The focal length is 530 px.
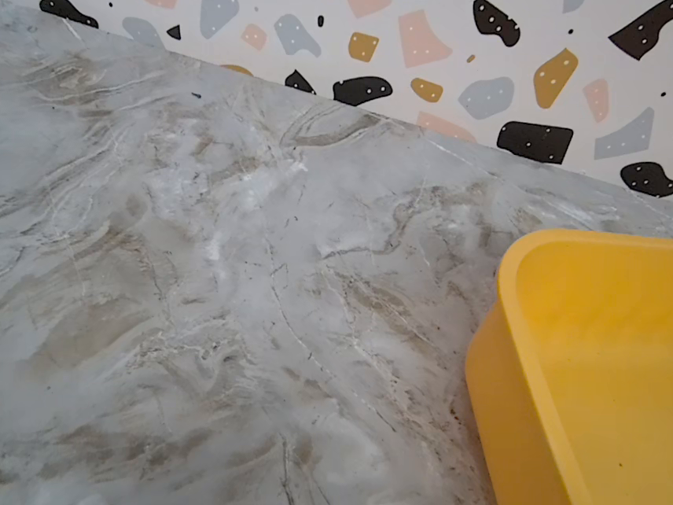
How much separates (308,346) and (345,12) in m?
0.248

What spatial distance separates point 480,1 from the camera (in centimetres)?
40.3

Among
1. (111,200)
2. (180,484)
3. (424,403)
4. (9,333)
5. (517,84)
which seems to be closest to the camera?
(180,484)

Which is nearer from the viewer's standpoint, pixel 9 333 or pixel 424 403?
pixel 9 333

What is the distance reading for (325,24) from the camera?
0.418 metres

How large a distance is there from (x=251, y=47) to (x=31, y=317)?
0.272 meters

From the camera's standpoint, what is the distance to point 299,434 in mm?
242

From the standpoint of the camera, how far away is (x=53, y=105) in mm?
347

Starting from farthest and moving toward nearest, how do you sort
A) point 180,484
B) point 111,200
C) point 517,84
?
point 517,84 > point 111,200 > point 180,484

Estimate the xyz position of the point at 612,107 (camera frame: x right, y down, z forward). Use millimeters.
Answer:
(198, -96, 442)

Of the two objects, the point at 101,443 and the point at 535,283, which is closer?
the point at 101,443

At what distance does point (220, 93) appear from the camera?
406 mm

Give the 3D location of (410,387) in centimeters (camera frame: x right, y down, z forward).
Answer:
(3.6, 6.7, 27.7)

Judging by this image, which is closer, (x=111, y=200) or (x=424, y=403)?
(x=424, y=403)

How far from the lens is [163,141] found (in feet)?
1.161

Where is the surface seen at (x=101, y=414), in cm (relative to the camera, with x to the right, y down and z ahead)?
(-10.7, 6.9, 22.0)

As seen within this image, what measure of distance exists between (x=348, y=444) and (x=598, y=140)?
32.9 cm

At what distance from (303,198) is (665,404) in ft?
0.755

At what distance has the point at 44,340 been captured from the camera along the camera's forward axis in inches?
9.27

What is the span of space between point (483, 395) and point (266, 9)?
0.308m

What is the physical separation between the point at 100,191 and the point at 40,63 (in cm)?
13.5

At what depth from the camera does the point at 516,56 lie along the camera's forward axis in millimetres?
424

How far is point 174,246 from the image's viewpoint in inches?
11.67
